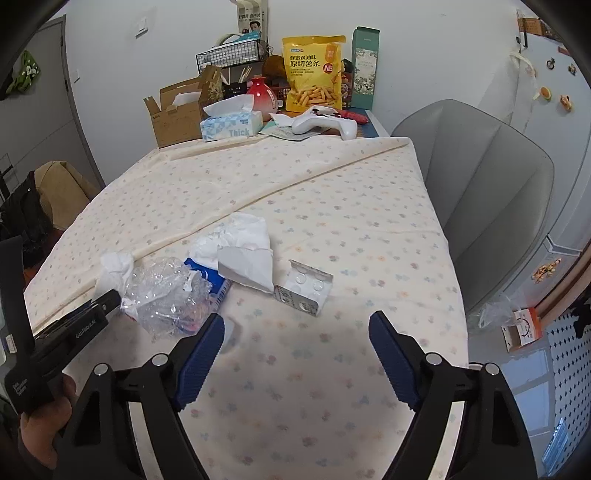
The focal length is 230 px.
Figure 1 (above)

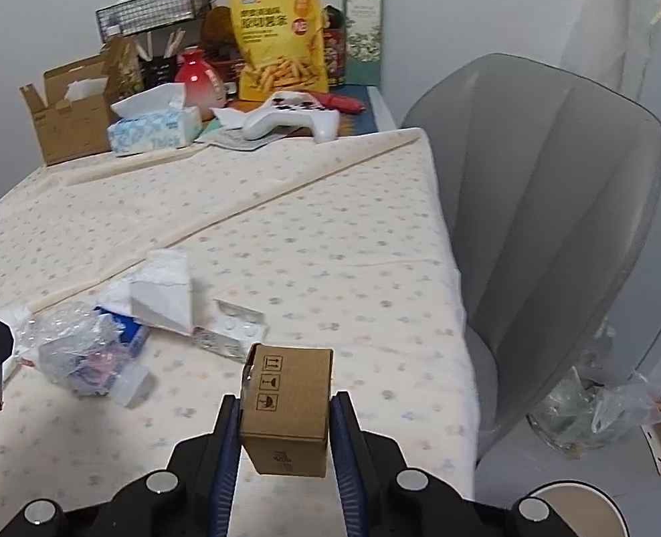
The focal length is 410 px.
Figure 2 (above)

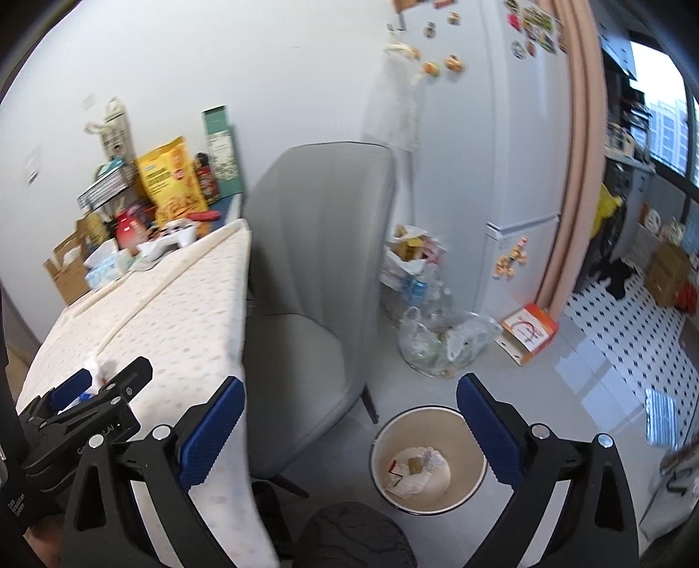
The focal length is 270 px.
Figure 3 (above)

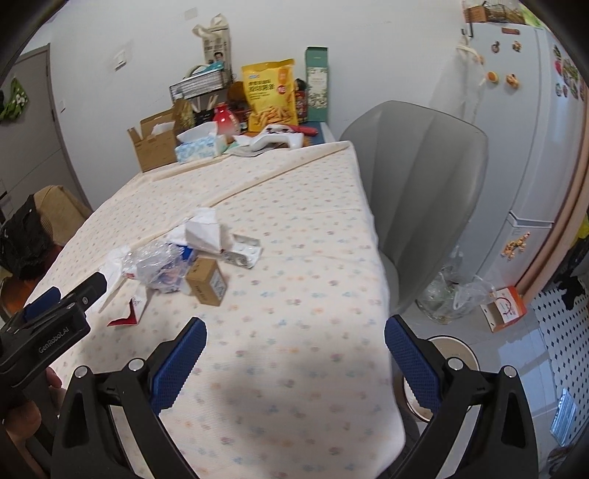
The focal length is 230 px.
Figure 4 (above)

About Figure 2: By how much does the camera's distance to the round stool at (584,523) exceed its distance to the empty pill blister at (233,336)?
approx. 18.3 cm
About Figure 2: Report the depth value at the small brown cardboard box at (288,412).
approx. 11.1 cm
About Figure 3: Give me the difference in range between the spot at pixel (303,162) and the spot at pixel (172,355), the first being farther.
approx. 28.8 cm
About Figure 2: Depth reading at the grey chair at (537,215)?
approx. 56.7 cm
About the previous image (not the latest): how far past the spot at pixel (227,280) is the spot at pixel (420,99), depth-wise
approx. 33.6 cm
